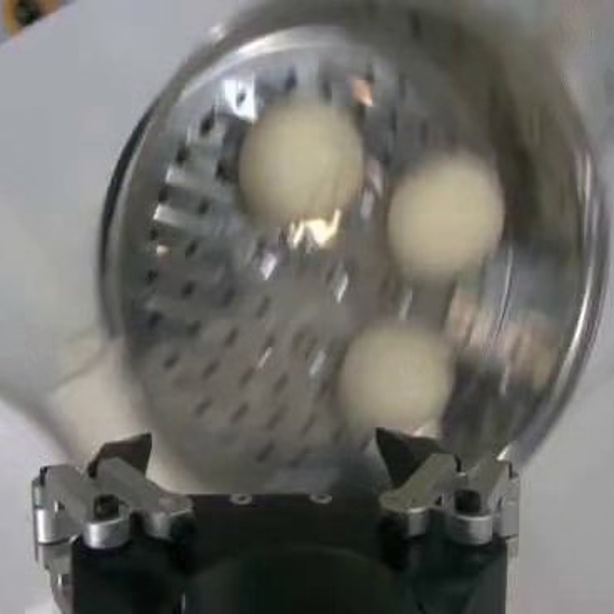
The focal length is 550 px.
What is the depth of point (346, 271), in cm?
35.8
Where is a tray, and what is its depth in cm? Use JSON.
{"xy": [207, 316], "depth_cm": 33.6}
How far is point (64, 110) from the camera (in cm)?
43.0
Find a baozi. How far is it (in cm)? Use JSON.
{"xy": [299, 161], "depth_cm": 31.1}
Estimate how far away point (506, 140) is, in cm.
35.4
